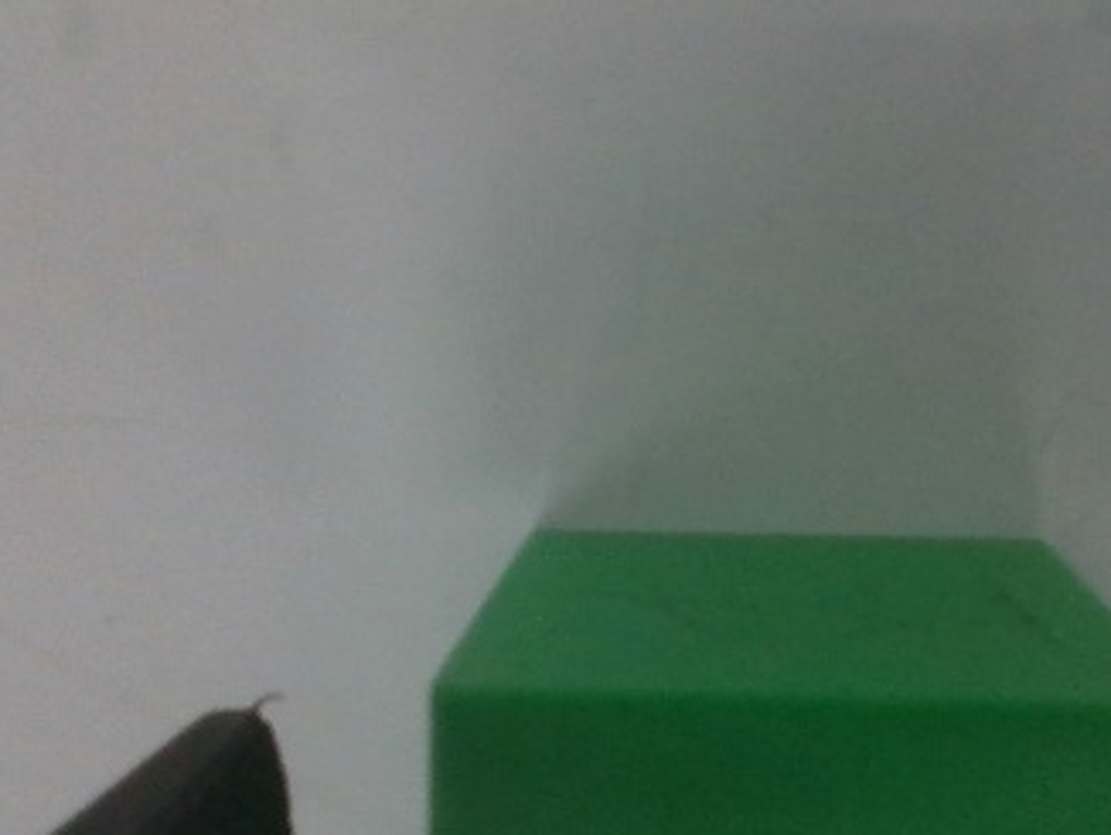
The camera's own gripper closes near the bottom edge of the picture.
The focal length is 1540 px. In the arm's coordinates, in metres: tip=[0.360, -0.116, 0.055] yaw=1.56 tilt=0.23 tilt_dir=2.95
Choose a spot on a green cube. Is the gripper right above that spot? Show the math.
Green cube: pixel (809, 799)
Going straight down, the gripper lands at: (755, 821)
Gap right in the picture ≈ 0.003 m
Gap up in the picture ≈ 0.005 m
Picture right, in the arm's axes = (cos(yaw), sin(yaw)) = (cos(1.56), sin(1.56)) = (0.011, 1.000)
Picture up, in the arm's axes = (-sin(yaw), cos(yaw)) = (-1.000, 0.011)
Move = gap right · picture right + gap up · picture up = 0.003 · (0.011, 1.000) + 0.005 · (-1.000, 0.011) = (-0.005, 0.003) m
Goal = tip + move = (0.360, -0.116) + (-0.005, 0.003) = (0.355, -0.113) m
Length of the move = √((-0.005)² + 0.003²) = 0.006 m
Lined up (within 0.02 m)? 0.006 < 0.02, so yes
